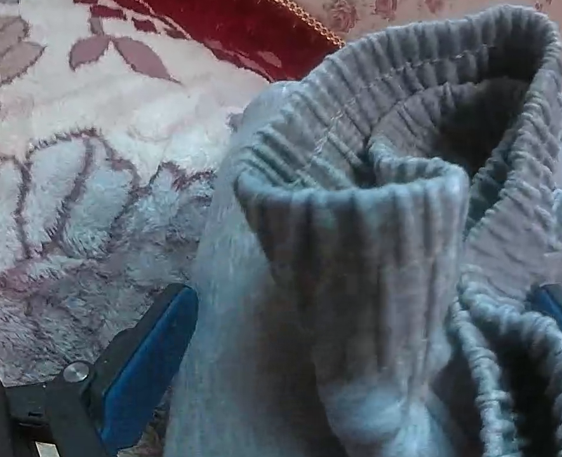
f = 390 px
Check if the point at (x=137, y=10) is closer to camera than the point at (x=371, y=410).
no
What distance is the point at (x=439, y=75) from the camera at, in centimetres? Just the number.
9.7
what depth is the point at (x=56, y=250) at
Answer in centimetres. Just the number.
13.5
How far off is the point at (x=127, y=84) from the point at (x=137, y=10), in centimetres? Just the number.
11.1
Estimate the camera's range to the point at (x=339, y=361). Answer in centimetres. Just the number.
7.9
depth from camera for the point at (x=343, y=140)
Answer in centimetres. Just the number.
9.8
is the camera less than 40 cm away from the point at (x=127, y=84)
yes
